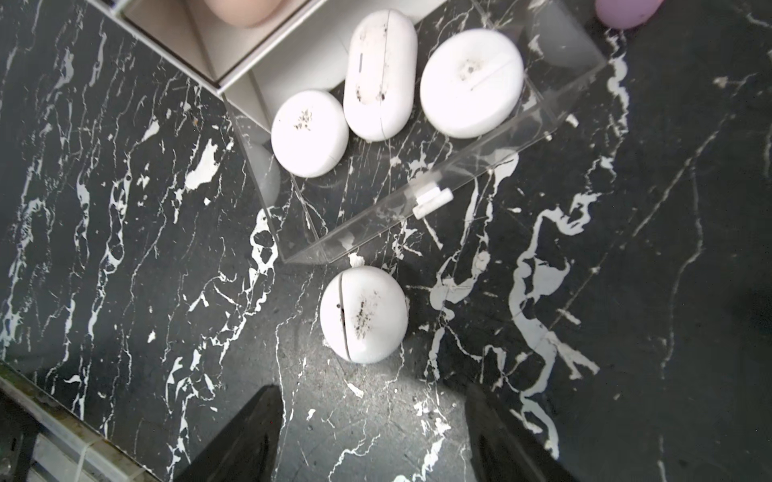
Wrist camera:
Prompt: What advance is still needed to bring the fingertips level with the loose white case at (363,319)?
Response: Approx. 1.9 in

